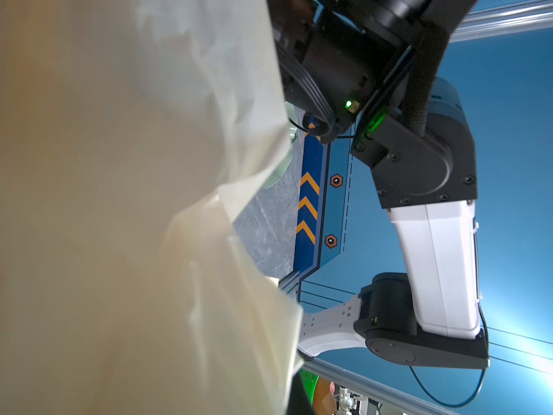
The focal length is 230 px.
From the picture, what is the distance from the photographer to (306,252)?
0.853m

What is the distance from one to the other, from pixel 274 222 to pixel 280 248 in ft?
0.311

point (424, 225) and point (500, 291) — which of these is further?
point (500, 291)

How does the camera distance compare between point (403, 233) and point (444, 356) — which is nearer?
point (403, 233)

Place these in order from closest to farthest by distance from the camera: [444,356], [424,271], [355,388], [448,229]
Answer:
[448,229]
[424,271]
[444,356]
[355,388]

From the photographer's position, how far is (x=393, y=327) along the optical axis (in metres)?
0.274

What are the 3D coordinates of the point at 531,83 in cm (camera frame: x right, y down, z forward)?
(64.4, -29.4, 58.7)

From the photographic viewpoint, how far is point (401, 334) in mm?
265

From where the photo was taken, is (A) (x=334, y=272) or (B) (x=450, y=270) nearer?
(B) (x=450, y=270)

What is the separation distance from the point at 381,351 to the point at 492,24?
78.8 centimetres

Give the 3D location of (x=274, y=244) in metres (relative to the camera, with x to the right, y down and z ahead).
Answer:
(-0.006, 0.091, 0.616)

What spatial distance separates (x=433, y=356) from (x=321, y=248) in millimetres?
586

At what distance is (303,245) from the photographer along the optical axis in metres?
0.858

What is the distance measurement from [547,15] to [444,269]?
75.8 cm

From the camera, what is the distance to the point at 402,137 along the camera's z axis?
0.407 ft

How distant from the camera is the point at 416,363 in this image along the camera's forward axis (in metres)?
0.269

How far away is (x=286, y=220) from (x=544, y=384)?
76.7 centimetres

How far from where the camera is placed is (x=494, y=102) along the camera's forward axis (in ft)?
2.033

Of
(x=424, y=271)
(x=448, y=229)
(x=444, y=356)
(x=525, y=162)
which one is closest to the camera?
(x=448, y=229)

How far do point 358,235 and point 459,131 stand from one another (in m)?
0.681

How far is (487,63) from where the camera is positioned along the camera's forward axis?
0.622 m

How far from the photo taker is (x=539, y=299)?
60.1cm

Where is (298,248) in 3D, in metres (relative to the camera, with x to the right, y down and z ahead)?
(0.079, 0.141, 0.863)
